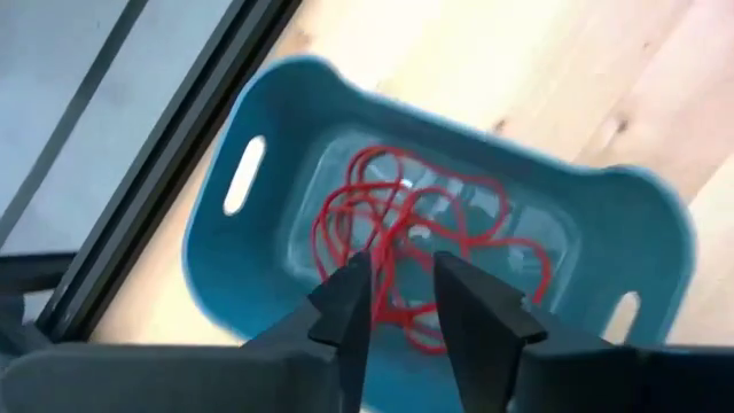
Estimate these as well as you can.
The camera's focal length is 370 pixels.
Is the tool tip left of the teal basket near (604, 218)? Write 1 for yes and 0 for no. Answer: 1
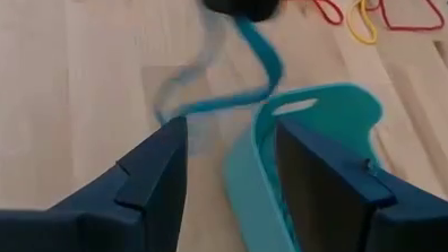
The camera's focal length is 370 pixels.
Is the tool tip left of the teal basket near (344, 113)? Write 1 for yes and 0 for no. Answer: 1
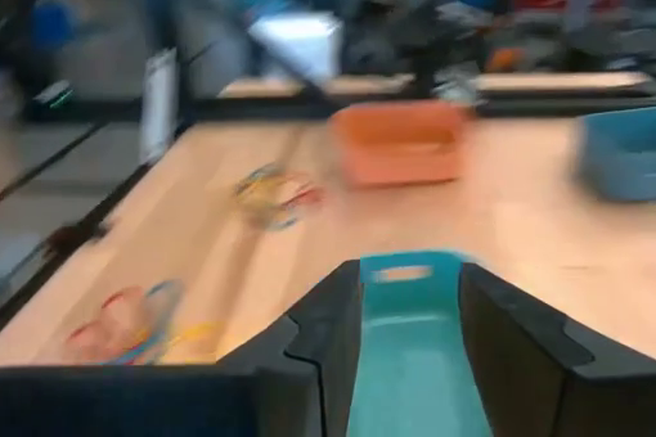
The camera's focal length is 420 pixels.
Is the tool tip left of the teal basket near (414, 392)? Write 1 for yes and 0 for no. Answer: 1
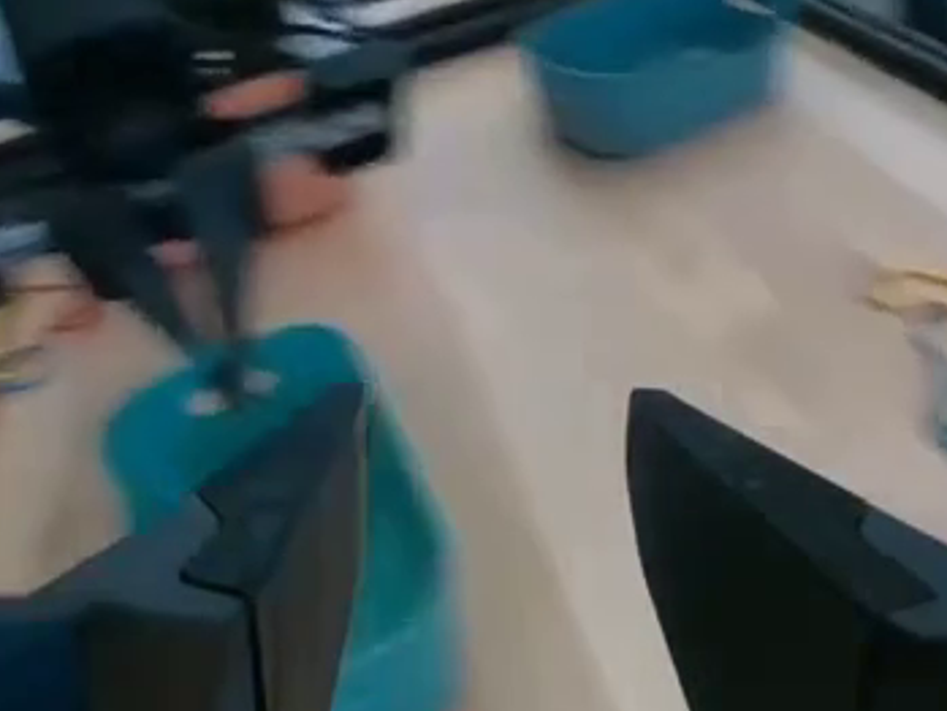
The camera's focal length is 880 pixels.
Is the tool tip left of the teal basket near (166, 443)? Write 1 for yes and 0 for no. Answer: 0
